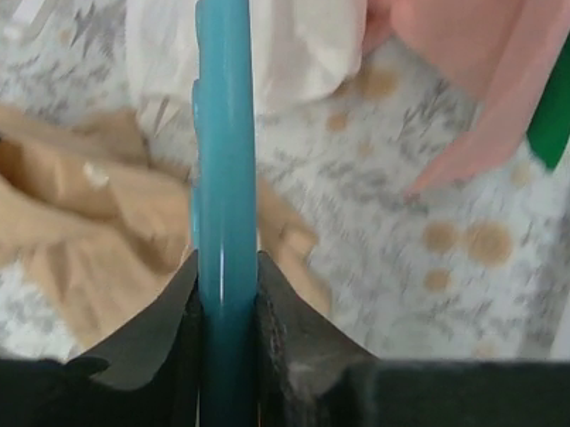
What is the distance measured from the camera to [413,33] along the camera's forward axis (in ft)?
1.29

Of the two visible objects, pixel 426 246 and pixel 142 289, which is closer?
pixel 142 289

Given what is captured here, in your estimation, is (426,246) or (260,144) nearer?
(426,246)

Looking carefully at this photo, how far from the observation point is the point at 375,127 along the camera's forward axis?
53.8 cm

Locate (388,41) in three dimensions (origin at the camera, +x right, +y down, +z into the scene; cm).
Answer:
(10.3, -17.2, 55.6)

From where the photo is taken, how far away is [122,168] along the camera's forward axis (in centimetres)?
41.0

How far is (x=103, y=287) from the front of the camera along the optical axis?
47.9 centimetres

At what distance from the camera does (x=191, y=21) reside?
1.834 feet

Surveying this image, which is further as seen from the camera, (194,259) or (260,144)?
(260,144)

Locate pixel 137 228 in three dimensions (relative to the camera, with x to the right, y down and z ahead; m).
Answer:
(-0.113, 0.011, 0.419)

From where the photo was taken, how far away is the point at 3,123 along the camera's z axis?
1.279 ft

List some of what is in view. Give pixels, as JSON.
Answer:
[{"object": "hanger", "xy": [225, 50]}]

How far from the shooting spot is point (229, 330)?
105 millimetres

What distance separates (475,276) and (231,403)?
1.418ft

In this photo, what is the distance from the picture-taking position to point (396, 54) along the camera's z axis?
0.55 metres

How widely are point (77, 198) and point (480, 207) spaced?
34.9 cm

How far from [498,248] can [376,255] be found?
0.339 feet

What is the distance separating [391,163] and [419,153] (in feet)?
0.09
